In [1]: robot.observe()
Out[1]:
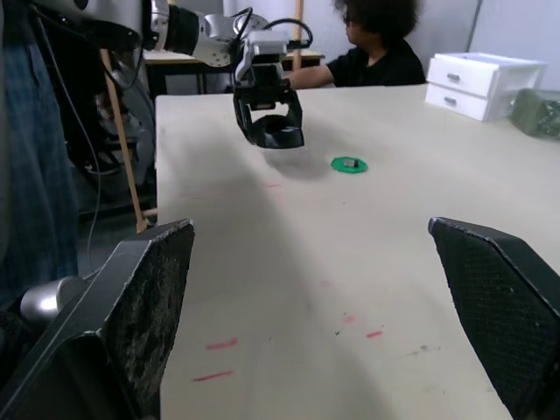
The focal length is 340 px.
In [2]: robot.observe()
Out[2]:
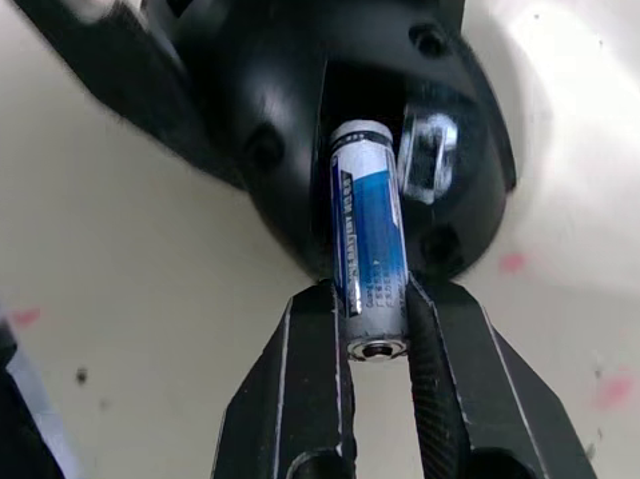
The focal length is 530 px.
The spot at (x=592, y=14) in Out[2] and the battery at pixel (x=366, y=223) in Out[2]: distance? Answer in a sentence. distance from the spot at (x=592, y=14) in Out[2] to the battery at pixel (x=366, y=223) in Out[2] is roughly 8.9 cm
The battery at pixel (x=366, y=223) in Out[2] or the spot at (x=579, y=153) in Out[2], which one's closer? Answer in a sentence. Of the spot at (x=579, y=153) in Out[2] and the battery at pixel (x=366, y=223) in Out[2], nearest the camera position is the battery at pixel (x=366, y=223) in Out[2].
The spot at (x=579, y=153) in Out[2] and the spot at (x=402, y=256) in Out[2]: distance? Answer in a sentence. Going straight from the spot at (x=579, y=153) in Out[2] to the spot at (x=402, y=256) in Out[2] covers 6.3 cm.
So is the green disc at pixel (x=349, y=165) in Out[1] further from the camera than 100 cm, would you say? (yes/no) No.
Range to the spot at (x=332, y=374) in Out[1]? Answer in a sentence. The range from the camera to the spot at (x=332, y=374) in Out[1] is 20.1 cm.
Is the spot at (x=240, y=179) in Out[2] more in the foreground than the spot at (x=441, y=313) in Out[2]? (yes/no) No.
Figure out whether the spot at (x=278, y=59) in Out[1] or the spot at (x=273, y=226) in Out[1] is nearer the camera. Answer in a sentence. Looking at the spot at (x=273, y=226) in Out[1] and the spot at (x=278, y=59) in Out[1], what sits nearer the lens is the spot at (x=273, y=226) in Out[1].
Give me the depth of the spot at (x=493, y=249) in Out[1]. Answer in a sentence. The spot at (x=493, y=249) in Out[1] appears at a camera distance of 7.2 cm.
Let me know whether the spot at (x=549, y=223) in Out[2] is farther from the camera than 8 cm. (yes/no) Yes.
